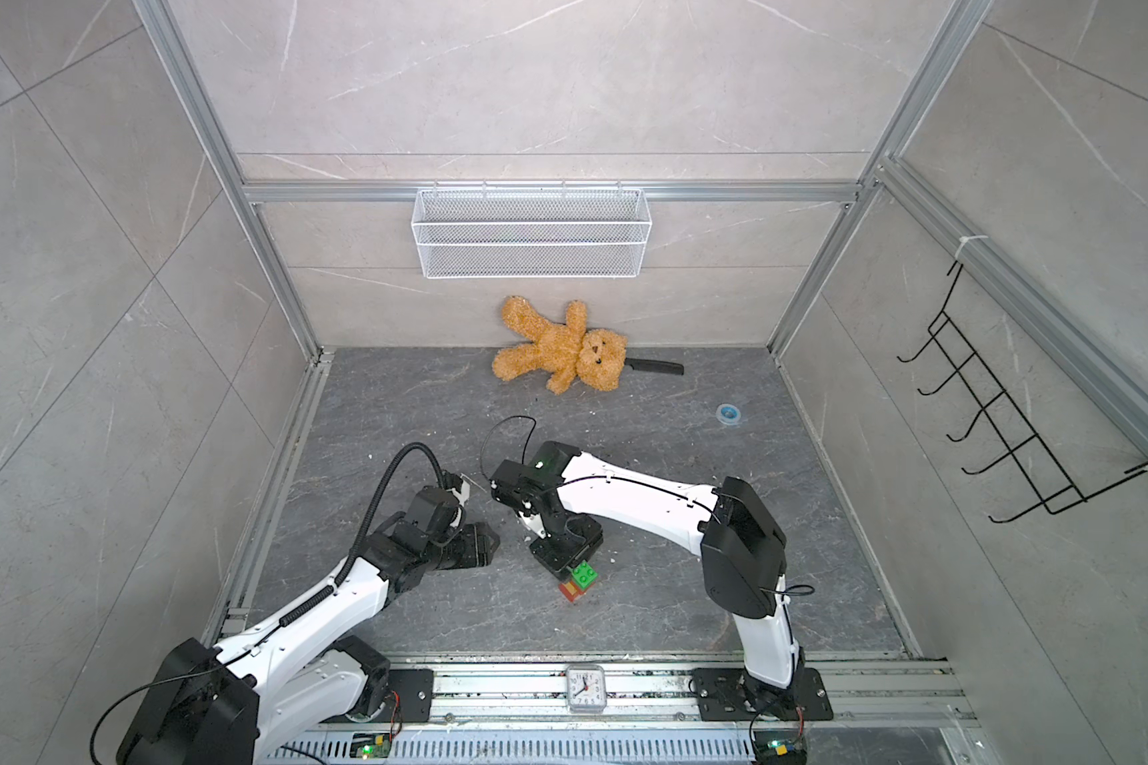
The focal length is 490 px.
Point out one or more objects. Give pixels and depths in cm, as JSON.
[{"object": "blue tape roll", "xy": [727, 414], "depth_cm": 110.1}, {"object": "small white desk clock", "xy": [587, 690], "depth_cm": 74.5}, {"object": "brown teddy bear", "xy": [571, 354], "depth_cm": 113.6}, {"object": "white wire mesh basket", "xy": [616, 235], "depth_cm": 90.7}, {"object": "black comb", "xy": [675, 368], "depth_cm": 119.9}]
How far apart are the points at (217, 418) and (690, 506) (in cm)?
82.9
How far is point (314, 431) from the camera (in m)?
1.08
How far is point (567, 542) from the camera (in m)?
0.70
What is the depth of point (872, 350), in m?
0.97
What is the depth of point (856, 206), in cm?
94.7
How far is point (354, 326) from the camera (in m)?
1.22
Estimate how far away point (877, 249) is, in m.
0.94
